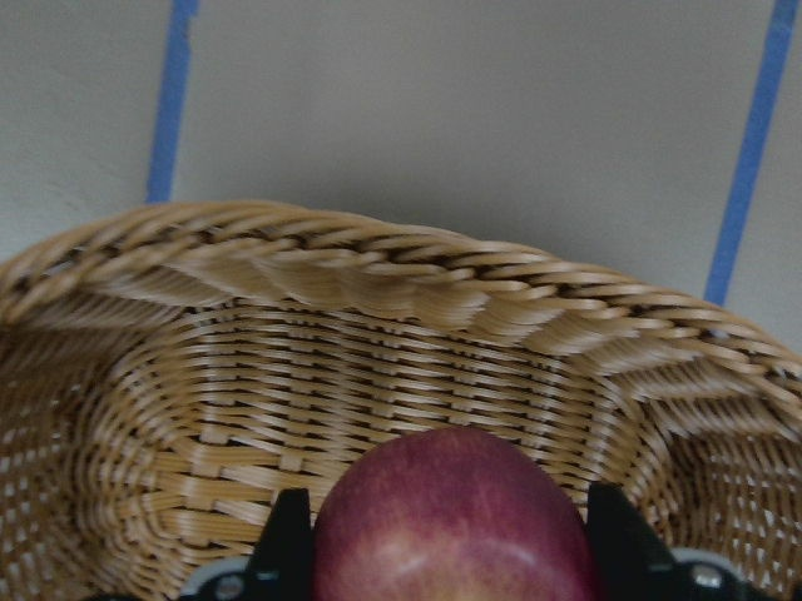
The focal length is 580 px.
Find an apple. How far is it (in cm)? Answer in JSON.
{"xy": [444, 513], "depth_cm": 11.8}
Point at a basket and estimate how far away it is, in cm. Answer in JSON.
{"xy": [207, 356], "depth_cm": 22.7}
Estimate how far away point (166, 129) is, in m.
0.230
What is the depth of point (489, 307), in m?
0.195
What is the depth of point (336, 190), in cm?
23.5
